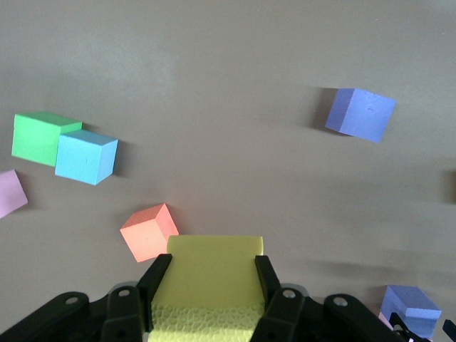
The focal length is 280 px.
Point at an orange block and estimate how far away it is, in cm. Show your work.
Location: (147, 232)
Edges: (126, 243), (173, 222)
Size in pixels = sqrt((173 - 126)**2 + (243 - 222)**2) = 51 px
Actual size ~ 8.0 cm
Distance = focal length * actual size / size in pixels = 280 * 8.0 / 51 = 43.9 cm
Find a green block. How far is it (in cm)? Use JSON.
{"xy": [36, 136], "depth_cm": 37.7}
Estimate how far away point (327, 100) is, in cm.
42.3
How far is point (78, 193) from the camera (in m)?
0.464
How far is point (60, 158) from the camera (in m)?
0.384
